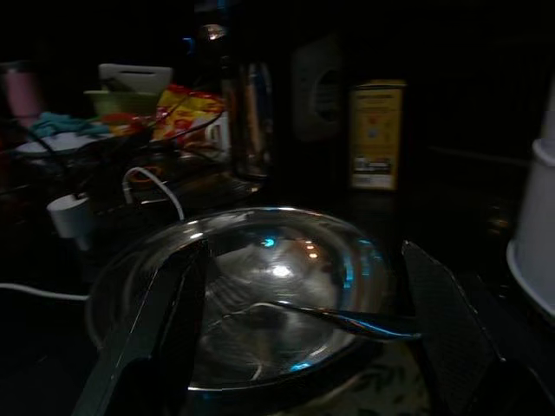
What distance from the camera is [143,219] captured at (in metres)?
0.391

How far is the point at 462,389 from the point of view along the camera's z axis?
0.237ft

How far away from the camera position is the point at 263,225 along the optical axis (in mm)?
258

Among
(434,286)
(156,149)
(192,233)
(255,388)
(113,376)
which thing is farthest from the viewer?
(156,149)

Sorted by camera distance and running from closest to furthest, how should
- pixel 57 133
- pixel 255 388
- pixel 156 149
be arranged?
1. pixel 255 388
2. pixel 156 149
3. pixel 57 133

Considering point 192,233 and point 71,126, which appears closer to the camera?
point 192,233

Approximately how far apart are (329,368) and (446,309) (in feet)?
0.220

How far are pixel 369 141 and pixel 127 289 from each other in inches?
14.44

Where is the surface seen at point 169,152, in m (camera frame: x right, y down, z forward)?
(-0.184, -0.082, 0.596)

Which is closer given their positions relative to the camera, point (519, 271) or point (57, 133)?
point (519, 271)

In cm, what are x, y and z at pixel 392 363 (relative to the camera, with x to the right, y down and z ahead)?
(6.9, 9.9, 21.3)

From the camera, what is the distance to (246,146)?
456mm

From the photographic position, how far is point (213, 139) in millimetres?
683

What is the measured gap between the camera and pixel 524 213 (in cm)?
28.4

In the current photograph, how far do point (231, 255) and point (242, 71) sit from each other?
0.247 metres

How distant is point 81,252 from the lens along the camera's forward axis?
33.6cm

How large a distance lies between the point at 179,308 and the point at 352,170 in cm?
43.8

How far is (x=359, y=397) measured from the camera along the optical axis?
0.192 m

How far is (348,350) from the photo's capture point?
0.138 m

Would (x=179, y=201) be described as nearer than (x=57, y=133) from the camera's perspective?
Yes

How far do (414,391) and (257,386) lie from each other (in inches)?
4.55

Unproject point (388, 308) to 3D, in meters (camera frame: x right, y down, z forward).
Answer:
(0.053, 0.052, 0.170)

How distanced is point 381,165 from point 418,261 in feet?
1.301
